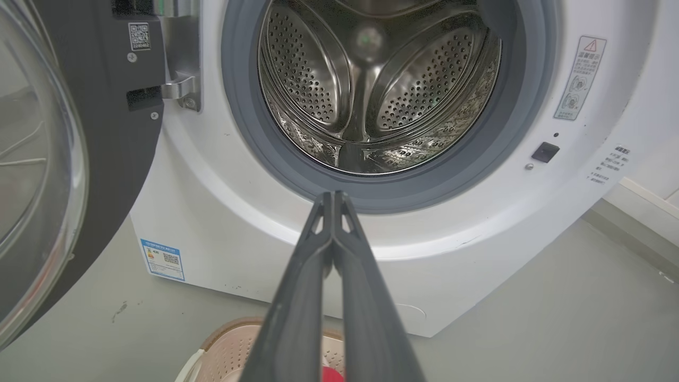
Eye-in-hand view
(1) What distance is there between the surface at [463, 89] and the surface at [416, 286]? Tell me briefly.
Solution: Best guess: 480 mm.
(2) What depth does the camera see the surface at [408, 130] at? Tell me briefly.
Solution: 707 mm, roughly.
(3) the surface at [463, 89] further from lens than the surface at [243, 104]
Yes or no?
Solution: yes
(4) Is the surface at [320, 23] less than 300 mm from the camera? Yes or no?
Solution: no
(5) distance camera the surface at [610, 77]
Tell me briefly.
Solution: 242 mm.
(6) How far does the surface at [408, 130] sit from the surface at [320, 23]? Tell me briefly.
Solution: roughly 340 mm
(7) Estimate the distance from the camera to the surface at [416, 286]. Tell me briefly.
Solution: 447 mm.
